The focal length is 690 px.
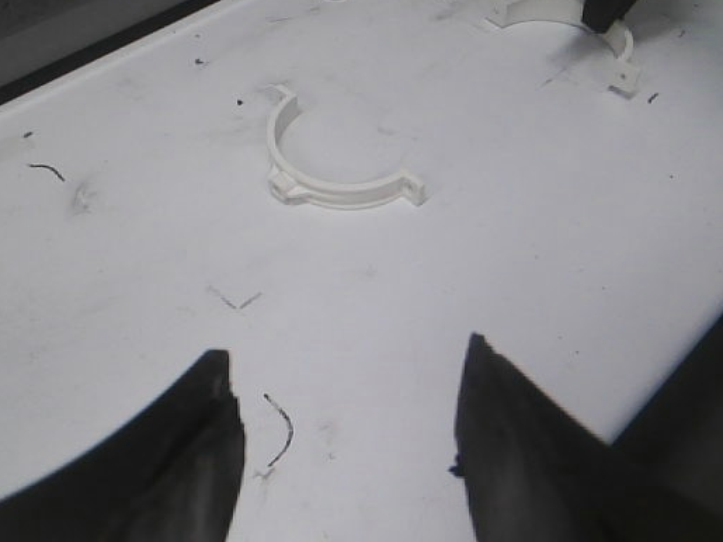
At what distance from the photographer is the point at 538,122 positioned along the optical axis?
0.535 m

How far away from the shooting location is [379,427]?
387mm

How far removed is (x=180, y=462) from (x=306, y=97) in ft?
1.610

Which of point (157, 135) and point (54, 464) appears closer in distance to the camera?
point (54, 464)

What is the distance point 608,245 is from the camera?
464 millimetres

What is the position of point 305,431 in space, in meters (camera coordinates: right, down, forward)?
(-0.031, 0.089, 0.385)

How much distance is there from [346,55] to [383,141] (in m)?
0.109

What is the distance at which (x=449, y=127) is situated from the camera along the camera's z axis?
531mm

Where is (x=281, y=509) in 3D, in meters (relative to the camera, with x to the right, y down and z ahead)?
(-0.041, 0.122, 0.361)

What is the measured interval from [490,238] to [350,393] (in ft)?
0.487

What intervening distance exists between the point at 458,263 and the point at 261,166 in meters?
0.162

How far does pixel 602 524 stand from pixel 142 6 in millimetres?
604

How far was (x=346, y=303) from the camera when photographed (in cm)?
43.4

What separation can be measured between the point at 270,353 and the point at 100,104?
10.49 inches

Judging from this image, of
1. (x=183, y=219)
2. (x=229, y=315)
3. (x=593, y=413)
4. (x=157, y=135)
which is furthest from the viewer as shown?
(x=157, y=135)

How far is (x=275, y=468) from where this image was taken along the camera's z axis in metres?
0.373

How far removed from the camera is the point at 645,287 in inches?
17.50

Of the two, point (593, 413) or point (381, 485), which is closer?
point (381, 485)

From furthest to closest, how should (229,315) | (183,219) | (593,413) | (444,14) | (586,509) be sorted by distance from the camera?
1. (444,14)
2. (183,219)
3. (229,315)
4. (593,413)
5. (586,509)

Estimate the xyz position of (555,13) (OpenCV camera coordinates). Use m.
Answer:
(0.173, -0.230, 0.610)

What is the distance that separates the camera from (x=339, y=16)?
2.015 ft

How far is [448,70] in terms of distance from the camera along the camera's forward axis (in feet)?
1.873

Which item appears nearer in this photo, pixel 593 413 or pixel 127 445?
pixel 127 445
